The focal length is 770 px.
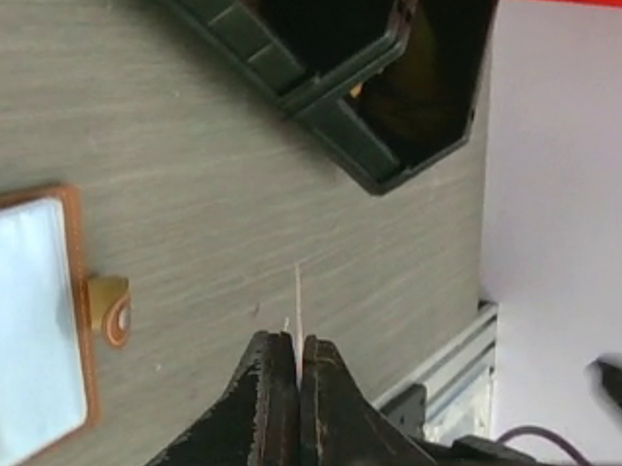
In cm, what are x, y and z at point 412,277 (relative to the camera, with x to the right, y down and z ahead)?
(8.2, 3.6, 61.6)

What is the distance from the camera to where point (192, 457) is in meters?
0.085

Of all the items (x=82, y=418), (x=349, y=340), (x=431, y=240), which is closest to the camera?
(x=82, y=418)

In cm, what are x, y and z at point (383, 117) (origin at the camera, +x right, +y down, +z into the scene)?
(4.5, -7.2, 48.5)

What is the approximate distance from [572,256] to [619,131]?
5.04 inches

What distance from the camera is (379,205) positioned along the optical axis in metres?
0.546

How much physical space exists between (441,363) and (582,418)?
19.6 cm

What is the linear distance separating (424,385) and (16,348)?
16.77 inches

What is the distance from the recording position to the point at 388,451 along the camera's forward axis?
87mm

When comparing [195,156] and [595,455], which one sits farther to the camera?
[595,455]

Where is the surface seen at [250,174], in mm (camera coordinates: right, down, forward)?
(-32, -31, 406)

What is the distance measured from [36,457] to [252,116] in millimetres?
198

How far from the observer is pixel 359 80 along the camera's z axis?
372 mm

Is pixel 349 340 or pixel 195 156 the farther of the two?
pixel 349 340

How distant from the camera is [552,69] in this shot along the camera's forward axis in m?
0.724

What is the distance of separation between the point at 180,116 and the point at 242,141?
51mm

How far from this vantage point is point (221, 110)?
37.9 centimetres

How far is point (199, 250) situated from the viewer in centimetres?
37.7

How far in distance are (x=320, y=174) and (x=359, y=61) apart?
0.392 ft

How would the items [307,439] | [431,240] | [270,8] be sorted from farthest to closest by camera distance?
[431,240] > [270,8] > [307,439]

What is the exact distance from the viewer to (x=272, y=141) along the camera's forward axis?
0.421 metres

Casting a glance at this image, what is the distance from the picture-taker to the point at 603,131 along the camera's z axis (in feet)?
2.334
